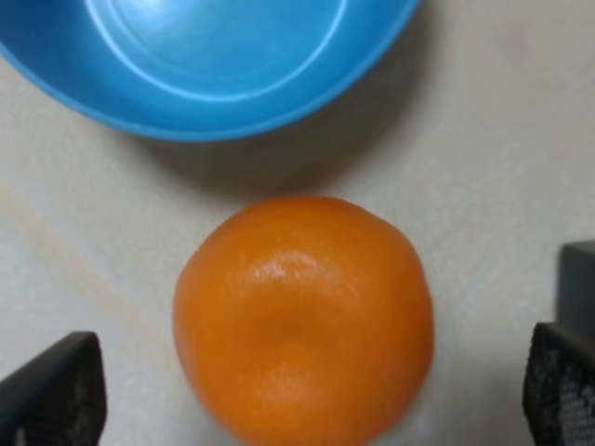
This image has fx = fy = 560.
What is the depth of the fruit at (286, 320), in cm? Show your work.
Physical span ≈ 7.3 cm
Opposite edges: (174, 320), (432, 320)
Span in pixels = 432 - 174 = 258 px
Distance from the camera = focal length * physical span / span in pixels = 560 * 7.3 / 258 = 15.8 cm
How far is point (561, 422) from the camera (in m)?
0.095
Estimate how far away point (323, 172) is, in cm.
19.2
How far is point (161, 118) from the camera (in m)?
0.167
